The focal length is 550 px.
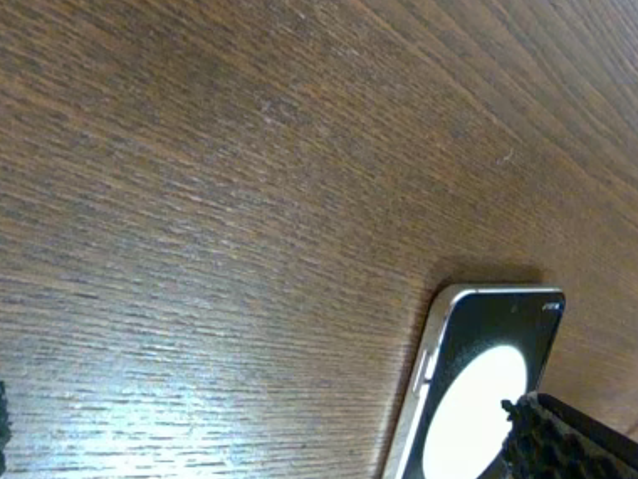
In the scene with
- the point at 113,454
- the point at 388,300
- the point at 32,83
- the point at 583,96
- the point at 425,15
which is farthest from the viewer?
the point at 583,96

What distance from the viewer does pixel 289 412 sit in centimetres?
14.5

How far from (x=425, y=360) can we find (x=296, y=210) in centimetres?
7.1

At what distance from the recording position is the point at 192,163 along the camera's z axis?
108 mm

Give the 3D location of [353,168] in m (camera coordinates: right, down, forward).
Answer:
(0.008, -0.018, 0.137)

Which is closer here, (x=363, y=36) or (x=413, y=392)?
(x=363, y=36)

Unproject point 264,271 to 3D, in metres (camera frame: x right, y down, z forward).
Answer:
(-0.013, 0.007, 0.128)

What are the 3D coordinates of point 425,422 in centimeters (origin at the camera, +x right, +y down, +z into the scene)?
(3.3, 5.7, 17.5)

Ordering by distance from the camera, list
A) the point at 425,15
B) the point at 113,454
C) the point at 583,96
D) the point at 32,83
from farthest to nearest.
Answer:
the point at 583,96, the point at 425,15, the point at 113,454, the point at 32,83

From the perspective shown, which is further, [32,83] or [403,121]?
[403,121]

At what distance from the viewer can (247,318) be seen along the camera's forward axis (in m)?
0.13

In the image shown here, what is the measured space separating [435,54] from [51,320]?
0.11 meters

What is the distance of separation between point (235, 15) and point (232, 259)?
0.167 feet

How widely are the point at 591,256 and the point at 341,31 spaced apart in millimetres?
165

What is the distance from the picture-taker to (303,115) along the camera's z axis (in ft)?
0.40

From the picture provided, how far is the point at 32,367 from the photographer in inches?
3.86

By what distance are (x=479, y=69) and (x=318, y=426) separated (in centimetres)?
11.0

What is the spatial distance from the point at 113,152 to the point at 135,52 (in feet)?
0.06

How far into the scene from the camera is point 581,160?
21.0 cm

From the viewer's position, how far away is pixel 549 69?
18.0 centimetres

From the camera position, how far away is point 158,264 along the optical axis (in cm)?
10.9

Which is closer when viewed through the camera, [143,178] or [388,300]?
[143,178]

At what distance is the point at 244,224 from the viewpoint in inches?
4.73
